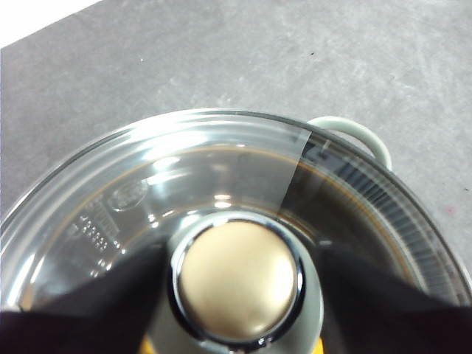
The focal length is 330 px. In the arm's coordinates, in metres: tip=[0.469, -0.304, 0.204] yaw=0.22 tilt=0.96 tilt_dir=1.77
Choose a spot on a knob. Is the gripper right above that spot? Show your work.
Knob: pixel (240, 280)
Spot straight below the gripper: (241, 245)
Offset right in the image ≈ -0.001 m
Offset up in the image ≈ -0.018 m
Image right, in the arm's axes = (cos(yaw), sin(yaw)) = (cos(0.22), sin(0.22)) = (0.976, 0.218)
Image up, in the arm's axes = (-sin(yaw), cos(yaw)) = (-0.218, 0.976)
Move = offset right * image right + offset up * image up = -0.001 * (0.976, 0.218) + (-0.018) * (-0.218, 0.976) = (0.003, -0.018) m
Target = tip + move = (0.469, -0.304) + (0.003, -0.018) = (0.472, -0.322) m
Distance to move = sqrt(0.003^2 + (-0.018)^2) = 0.018 m
Lined up (within 0.02 m)? 0.018 < 0.02, so yes
